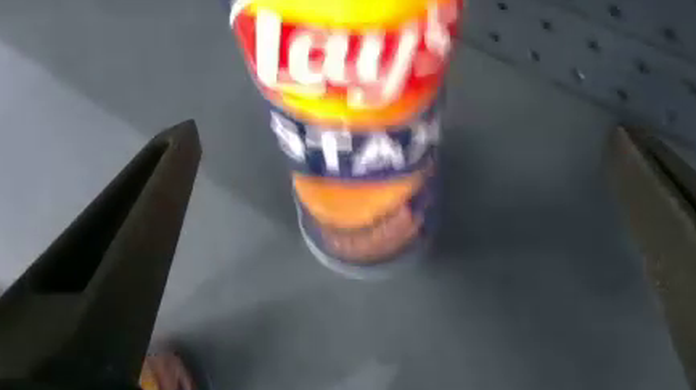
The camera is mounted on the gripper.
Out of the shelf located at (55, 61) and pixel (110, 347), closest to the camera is pixel (110, 347).
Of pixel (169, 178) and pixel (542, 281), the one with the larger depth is pixel (542, 281).
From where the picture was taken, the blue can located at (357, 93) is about 10.6 centimetres away.
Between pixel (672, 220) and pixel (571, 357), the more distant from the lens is pixel (571, 357).
